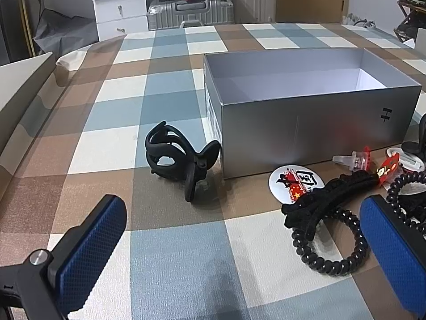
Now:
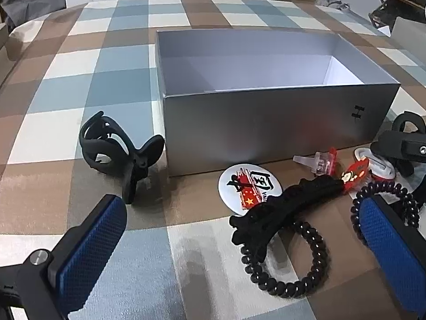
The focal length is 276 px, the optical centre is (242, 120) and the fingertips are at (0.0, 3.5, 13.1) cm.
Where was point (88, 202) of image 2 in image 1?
[148, 203]
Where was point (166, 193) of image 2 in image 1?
[222, 193]
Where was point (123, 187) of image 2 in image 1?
[185, 187]
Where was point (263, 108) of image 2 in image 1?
[304, 115]
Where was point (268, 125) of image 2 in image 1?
[308, 129]
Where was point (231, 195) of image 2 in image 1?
[281, 190]
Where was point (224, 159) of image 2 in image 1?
[272, 162]
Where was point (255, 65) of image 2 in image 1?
[292, 79]
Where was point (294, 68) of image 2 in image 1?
[327, 80]
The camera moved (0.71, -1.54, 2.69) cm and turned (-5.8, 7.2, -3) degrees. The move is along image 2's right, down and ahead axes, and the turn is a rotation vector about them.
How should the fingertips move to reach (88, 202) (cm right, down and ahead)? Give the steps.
Match in image 1: (148, 203)
Lens distortion: too large to triangulate
Estimated depth ~ 14.9 cm
Right of the camera ~ -9.7 cm
Down from the camera ~ 5.2 cm
Offset = (right, down, depth) - fingertips = (-9.7, 5.2, 14.9) - (0.0, 3.5, 13.1) = (-9.7, 1.7, 1.8) cm
Is that point where the fingertips would close? no
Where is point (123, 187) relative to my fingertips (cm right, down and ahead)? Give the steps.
Match in image 1: (185, 187)
Lens distortion: too large to triangulate
Estimated depth ~ 14.3 cm
Right of the camera ~ -6.8 cm
Down from the camera ~ 3.8 cm
Offset = (right, down, depth) - fingertips = (-6.8, 3.8, 14.3) - (0.0, 3.5, 13.1) = (-6.8, 0.3, 1.2) cm
Is that point where the fingertips would close? no
